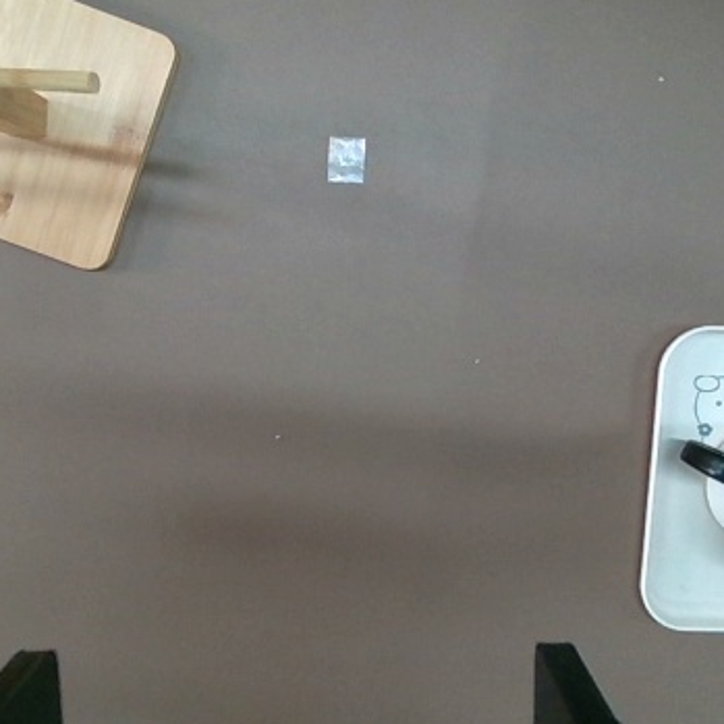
[request] Give me the fingertip distance to the small pale scrap. Give it in centimetres.
[reply] Roughly 42.0cm.
